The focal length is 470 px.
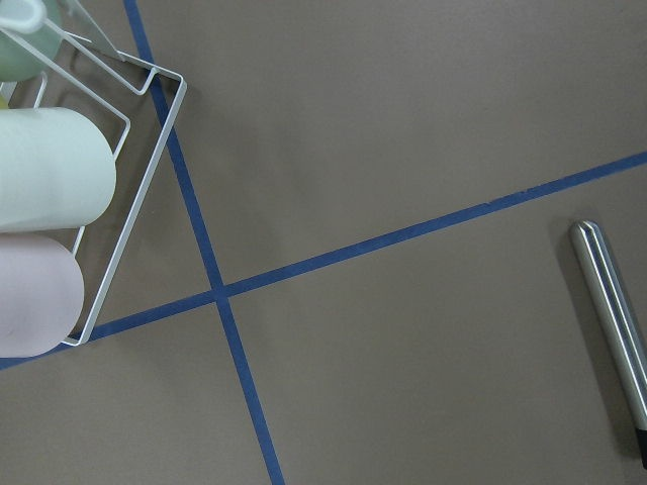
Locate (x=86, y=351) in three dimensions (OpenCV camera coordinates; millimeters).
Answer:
(-188, 84, 371)

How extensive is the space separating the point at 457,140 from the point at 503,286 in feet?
0.421

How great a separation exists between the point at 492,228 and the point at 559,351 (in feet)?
0.380

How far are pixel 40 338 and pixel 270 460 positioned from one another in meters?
0.198

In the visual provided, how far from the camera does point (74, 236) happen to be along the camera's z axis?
375 millimetres

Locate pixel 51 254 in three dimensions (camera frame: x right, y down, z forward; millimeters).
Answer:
(-161, 5, 278)

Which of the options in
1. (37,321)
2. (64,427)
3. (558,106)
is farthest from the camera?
(558,106)

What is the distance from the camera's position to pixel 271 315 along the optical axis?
381 millimetres

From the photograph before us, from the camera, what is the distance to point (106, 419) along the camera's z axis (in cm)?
36.9

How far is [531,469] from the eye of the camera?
15.13 inches

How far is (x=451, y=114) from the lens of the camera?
398 millimetres

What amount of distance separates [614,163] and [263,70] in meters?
0.310

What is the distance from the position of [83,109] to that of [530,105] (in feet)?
1.223

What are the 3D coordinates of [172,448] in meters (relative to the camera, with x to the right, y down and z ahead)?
(-0.120, 0.160, 0.370)

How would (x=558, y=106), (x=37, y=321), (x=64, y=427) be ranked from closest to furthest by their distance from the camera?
1. (x=37, y=321)
2. (x=64, y=427)
3. (x=558, y=106)

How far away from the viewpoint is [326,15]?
1.304 ft

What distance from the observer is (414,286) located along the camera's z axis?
0.388 meters

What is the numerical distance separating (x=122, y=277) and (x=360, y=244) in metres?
0.193

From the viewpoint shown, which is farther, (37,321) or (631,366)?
(631,366)

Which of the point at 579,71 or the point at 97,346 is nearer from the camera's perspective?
the point at 97,346

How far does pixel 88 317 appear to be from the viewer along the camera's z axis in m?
0.370

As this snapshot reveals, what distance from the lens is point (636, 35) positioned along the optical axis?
412mm
